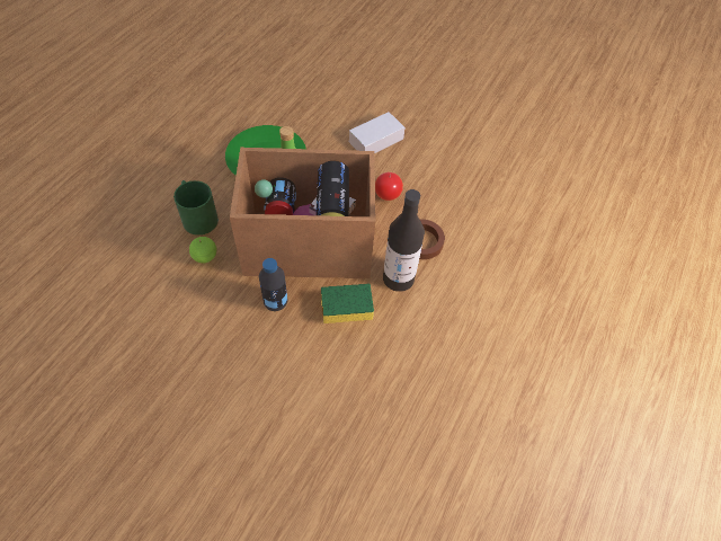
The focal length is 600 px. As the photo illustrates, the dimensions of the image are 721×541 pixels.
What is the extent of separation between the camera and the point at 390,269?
1.344m

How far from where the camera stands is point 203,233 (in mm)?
1467

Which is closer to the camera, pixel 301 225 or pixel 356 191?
pixel 301 225

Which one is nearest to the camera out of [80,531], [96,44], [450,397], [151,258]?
[80,531]

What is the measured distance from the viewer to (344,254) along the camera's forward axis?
1333mm

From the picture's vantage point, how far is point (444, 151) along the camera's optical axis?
1657mm

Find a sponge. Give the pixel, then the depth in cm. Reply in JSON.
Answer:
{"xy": [347, 303], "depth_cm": 133.0}

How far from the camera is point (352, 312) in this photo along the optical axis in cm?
131.8

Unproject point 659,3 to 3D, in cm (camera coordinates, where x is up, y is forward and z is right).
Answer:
(93.4, 209.3, 104.9)

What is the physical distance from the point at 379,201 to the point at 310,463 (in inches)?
27.17

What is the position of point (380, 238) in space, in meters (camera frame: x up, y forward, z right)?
(0.080, 1.484, 0.049)

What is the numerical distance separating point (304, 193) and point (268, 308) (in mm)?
298

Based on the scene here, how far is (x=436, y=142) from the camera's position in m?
1.676

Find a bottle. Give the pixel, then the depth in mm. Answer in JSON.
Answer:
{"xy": [273, 285], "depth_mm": 1270}

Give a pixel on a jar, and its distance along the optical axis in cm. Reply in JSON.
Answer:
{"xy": [281, 197], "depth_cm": 132.9}

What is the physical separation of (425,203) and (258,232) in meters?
0.488

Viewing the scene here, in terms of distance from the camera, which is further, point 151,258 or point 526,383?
point 151,258

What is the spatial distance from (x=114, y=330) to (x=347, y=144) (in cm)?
77.8

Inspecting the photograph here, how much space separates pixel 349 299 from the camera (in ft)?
4.386

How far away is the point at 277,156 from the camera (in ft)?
4.403
